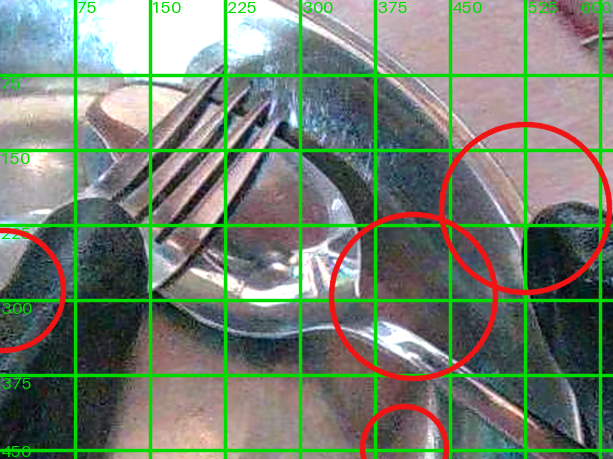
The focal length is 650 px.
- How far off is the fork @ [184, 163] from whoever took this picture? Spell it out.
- Twelve centimetres
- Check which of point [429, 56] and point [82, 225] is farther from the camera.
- Point [429, 56]
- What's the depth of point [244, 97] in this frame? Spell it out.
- Thirteen centimetres
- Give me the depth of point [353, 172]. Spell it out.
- Thirteen centimetres
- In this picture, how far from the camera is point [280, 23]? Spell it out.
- Thirteen centimetres
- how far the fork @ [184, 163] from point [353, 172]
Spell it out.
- Four centimetres
